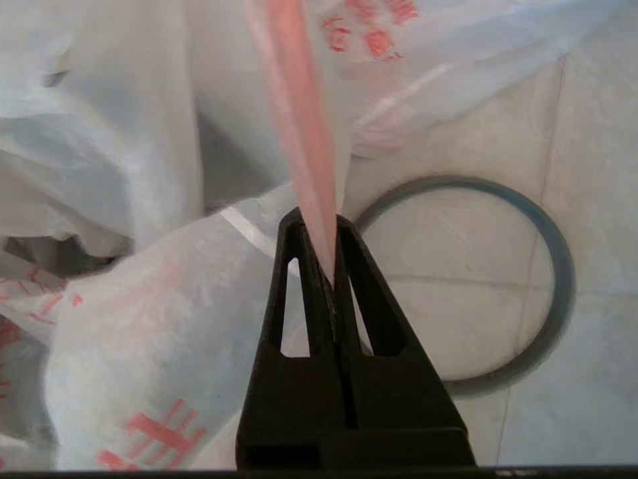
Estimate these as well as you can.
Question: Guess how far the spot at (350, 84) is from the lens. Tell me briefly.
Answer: The depth is 38.5 cm.

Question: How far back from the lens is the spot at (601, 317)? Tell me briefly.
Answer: Its depth is about 48.2 cm.

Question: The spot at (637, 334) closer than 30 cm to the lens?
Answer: no

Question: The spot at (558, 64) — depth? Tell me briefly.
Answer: Looks like 43.1 cm.

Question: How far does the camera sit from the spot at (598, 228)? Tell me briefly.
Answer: That's 46.3 cm.

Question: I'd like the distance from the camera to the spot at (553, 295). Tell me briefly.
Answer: Looks like 48.2 cm.

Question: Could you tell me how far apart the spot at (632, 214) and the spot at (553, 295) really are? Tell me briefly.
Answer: Somewhere around 11.0 cm.

